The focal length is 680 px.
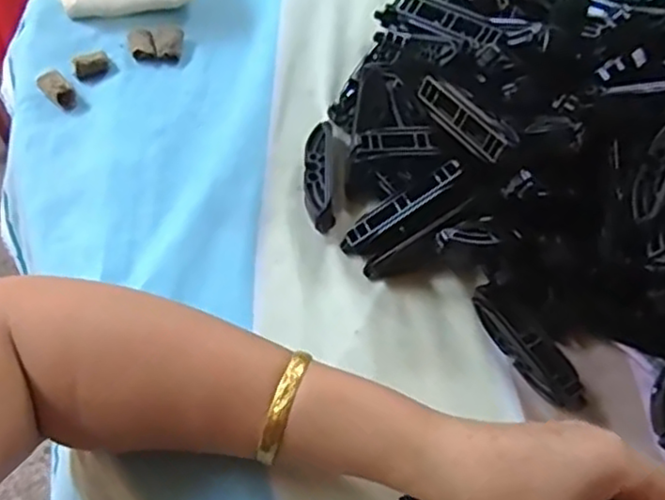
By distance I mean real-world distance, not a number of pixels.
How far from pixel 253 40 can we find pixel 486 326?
0.269 m

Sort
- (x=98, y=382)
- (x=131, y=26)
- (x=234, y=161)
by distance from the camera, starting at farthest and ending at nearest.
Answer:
1. (x=131, y=26)
2. (x=234, y=161)
3. (x=98, y=382)

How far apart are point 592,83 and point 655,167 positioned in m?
0.063

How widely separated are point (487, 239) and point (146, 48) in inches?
10.79

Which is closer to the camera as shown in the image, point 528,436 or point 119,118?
point 528,436

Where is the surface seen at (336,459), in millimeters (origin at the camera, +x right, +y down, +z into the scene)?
(1, 90, 281)

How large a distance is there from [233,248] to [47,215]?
11.8 cm

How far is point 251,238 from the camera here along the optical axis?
15.96 inches

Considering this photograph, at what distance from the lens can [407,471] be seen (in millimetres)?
274

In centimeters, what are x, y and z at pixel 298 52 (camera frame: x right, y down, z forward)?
(-2.7, -13.8, 50.2)

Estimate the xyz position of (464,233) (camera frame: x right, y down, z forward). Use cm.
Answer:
(6.8, -0.7, 37.0)

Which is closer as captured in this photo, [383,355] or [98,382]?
[98,382]

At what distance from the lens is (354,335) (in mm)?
373

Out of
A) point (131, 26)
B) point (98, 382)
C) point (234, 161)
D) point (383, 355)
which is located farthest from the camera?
point (131, 26)

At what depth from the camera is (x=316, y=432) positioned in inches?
11.08

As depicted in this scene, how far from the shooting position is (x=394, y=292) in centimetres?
39.4

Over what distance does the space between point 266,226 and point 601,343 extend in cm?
20.4

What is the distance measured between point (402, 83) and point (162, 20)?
0.187 m

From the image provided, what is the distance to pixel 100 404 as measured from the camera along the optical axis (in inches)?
11.00

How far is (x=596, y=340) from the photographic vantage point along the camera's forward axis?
0.394 metres

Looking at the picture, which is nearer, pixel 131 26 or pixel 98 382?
pixel 98 382

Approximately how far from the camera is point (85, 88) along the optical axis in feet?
1.537

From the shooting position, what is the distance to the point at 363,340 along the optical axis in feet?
1.218
